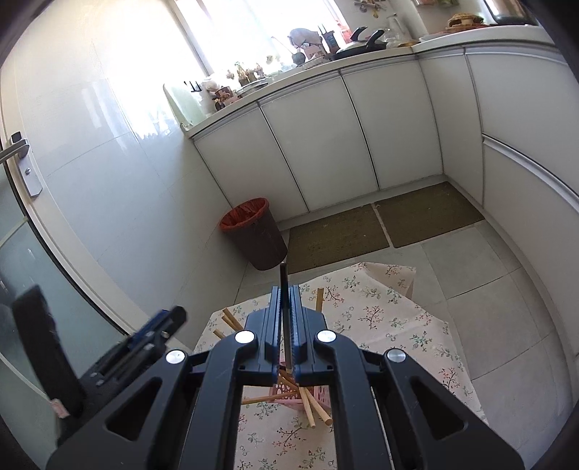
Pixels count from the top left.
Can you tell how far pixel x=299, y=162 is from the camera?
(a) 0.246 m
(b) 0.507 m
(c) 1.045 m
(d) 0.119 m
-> c
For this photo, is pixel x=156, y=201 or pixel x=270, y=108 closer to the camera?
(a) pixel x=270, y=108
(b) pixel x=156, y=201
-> b
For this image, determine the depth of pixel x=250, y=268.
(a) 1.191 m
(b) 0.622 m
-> a
